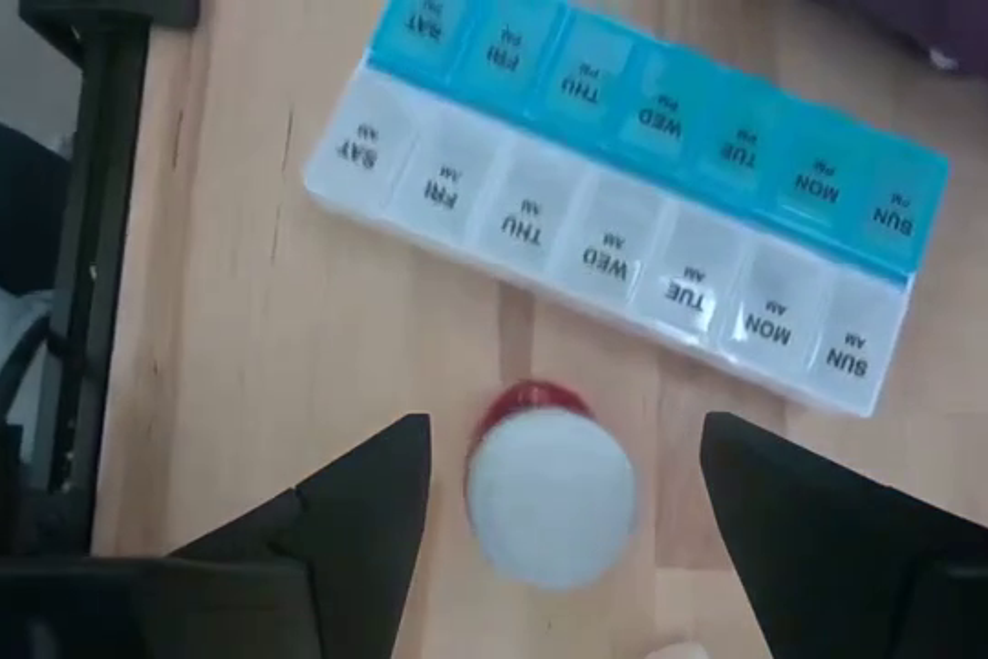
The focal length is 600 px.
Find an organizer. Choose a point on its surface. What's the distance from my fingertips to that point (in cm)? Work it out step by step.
Where the fingertips would meet: pixel (569, 433), depth ≈ 10.9 cm
Organizer: pixel (555, 147), depth ≈ 18.1 cm
Forward = object depth − fingertip depth = 18.1 − 10.9 = 7.2 cm
Right of the fingertips ≈ 0.3 cm
Down from the fingertips ≈ -7.5 cm
Distance = √(forward² + right² + down²) = √(7.2² + 0.3² + (-7.5)²) = 10.4 cm
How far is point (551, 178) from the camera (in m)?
0.180
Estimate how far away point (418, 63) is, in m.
0.182
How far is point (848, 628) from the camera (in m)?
0.068
